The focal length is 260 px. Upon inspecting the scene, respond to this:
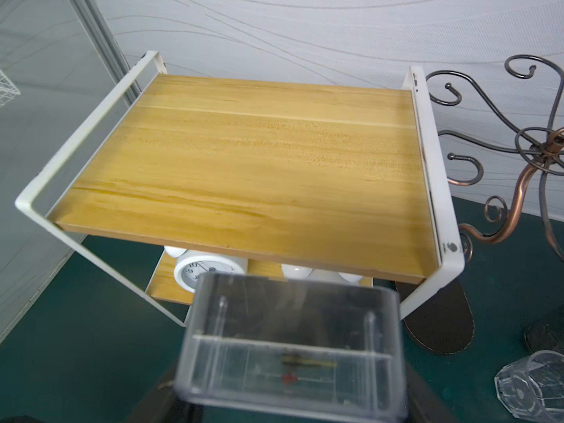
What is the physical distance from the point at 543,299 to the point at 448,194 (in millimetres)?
518

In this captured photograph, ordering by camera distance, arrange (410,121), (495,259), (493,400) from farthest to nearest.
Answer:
(495,259) > (493,400) > (410,121)

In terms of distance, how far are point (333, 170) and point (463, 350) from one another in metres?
0.43

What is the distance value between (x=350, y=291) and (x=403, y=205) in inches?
5.91

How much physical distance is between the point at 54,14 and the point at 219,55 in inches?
11.62

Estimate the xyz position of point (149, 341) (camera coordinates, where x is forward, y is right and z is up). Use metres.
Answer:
(0.469, -0.238, -0.216)

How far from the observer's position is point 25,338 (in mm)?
472

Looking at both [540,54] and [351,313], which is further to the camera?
[540,54]

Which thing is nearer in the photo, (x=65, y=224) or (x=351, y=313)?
(x=351, y=313)

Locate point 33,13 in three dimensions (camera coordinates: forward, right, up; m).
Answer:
(0.442, -0.422, 0.313)

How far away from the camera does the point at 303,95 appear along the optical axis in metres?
0.28

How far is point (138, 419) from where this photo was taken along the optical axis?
66 millimetres

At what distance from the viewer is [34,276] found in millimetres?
537

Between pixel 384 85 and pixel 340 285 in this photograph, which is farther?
pixel 384 85

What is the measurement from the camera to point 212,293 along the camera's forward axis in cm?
7.1

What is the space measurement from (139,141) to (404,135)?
0.795ft

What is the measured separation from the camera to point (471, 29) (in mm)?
387

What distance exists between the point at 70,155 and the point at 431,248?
275 millimetres

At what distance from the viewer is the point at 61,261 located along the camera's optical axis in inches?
22.01

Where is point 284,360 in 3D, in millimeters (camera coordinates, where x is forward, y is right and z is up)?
(64, 1, -34)

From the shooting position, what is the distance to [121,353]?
18.03 inches

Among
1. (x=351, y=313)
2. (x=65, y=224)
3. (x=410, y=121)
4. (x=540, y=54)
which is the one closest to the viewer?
(x=351, y=313)

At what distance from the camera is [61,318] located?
0.49 meters
